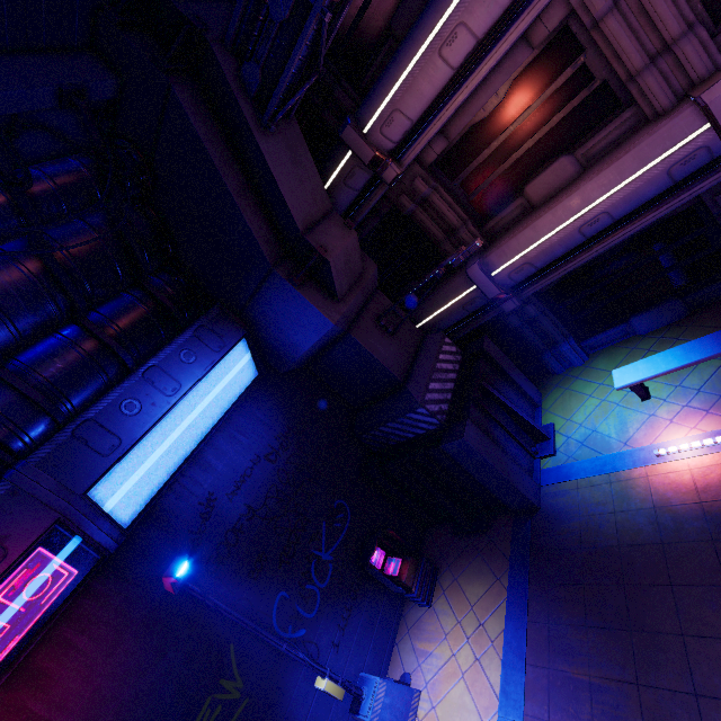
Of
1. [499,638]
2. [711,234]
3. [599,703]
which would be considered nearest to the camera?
[599,703]

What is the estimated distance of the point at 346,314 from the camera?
848cm

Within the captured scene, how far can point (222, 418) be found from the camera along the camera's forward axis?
8.79 m

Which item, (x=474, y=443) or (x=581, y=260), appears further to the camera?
(x=581, y=260)

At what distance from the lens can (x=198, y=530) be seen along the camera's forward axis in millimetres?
7605

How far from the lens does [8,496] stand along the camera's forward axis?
5363 mm

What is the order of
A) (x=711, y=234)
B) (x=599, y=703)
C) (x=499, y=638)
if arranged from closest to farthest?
(x=599, y=703) < (x=499, y=638) < (x=711, y=234)

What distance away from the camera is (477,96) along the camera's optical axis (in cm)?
817

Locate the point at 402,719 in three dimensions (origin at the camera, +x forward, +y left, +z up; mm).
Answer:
(7332, -859, -7298)

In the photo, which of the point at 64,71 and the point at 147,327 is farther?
the point at 147,327

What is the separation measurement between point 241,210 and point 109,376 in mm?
4285

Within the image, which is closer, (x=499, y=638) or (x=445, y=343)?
(x=499, y=638)

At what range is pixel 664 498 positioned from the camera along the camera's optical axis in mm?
6797

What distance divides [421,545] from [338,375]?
18.9 feet

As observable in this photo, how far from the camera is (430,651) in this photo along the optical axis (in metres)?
8.21

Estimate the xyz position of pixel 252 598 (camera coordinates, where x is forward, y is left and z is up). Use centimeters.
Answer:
(767, 229, -507)

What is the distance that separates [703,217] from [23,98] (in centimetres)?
1286

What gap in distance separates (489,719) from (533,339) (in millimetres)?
9021

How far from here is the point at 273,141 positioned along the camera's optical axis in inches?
278

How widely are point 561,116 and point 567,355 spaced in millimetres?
6285

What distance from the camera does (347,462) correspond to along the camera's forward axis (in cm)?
1056

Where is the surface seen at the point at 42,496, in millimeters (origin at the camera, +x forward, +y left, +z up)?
(5562, 4911, -2095)

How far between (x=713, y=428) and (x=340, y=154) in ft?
32.7
